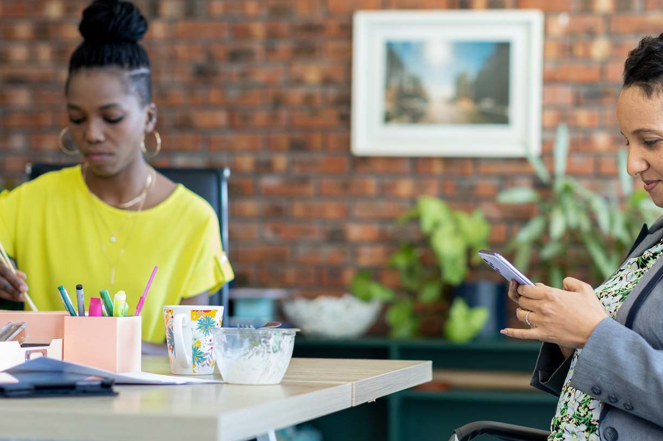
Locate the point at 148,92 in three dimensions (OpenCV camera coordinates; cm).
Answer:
(-44, -31, 257)

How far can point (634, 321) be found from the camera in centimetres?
152

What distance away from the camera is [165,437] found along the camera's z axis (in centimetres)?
102

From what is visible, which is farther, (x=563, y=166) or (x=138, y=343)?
(x=563, y=166)

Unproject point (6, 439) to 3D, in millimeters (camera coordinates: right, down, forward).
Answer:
(-332, 224, 1090)

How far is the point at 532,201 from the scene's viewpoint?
3902 mm

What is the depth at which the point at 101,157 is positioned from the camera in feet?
8.06

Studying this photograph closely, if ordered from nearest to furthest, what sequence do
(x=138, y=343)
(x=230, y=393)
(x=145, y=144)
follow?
(x=230, y=393), (x=138, y=343), (x=145, y=144)

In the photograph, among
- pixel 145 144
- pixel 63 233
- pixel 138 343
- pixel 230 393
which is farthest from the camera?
pixel 145 144

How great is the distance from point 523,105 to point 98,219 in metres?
2.00

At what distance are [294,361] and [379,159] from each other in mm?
2310

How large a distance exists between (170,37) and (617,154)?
183 cm

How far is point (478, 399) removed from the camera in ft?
12.2

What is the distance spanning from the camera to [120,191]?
2.52 metres

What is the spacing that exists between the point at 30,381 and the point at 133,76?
1.43 metres

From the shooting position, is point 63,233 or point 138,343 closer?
point 138,343

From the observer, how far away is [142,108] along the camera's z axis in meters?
2.55

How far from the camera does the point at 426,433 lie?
12.8 ft

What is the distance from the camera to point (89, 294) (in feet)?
7.89

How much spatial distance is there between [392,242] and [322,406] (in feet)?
9.08

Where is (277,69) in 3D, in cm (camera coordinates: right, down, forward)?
(-21, -60, 415)

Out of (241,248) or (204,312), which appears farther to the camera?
(241,248)

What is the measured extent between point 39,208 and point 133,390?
4.18ft
